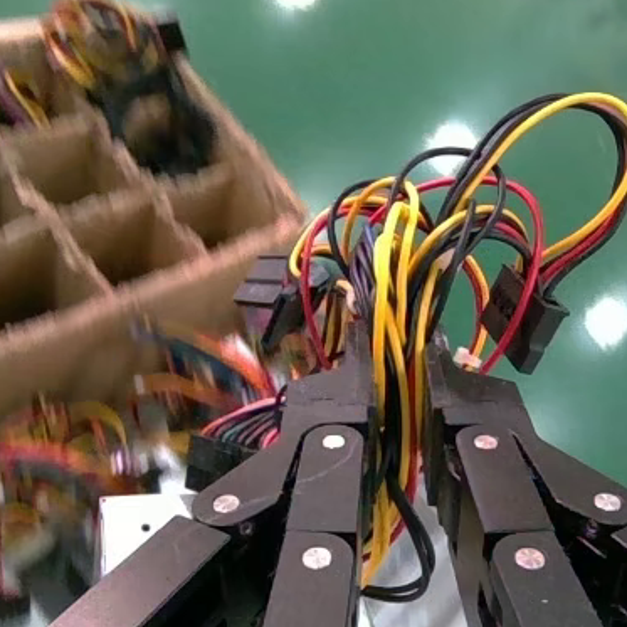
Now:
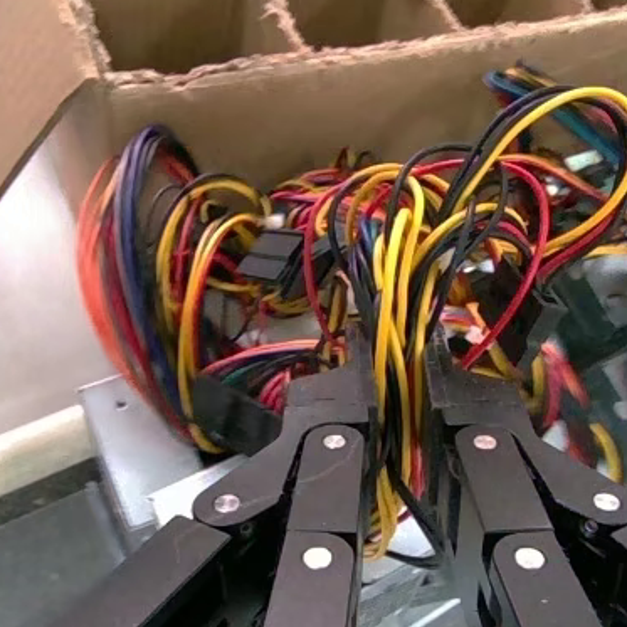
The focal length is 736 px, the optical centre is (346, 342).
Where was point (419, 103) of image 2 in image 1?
[88, 352]
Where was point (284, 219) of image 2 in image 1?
out of view
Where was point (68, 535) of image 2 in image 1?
out of view
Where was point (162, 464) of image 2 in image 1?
out of view
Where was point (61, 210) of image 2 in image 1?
out of view
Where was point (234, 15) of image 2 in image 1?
out of view
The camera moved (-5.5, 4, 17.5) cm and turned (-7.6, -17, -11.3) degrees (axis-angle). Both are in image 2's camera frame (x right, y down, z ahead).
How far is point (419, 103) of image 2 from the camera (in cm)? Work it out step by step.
Match in image 1: (88, 352)
Lens distortion: small
With the camera's turn undone = (88, 352) rotated by (7.6, 17, 11.3) degrees = (326, 228)
Parallax in y = 228 - 103 = 125 px
Pixels from centre = 228 - 342 = -114 px
Depth = (focal length × move down - pixels from centre × move ahead) / parallax = (736 × 4 - (-114) × 17.5) / 125 = (2944 - (-1995)) / 125 = 4939 / 125 = 39.5 cm
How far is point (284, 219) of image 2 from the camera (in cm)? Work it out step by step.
Match in image 1: out of view, so can't triangulate
Estimated depth ≈ 31.4 cm
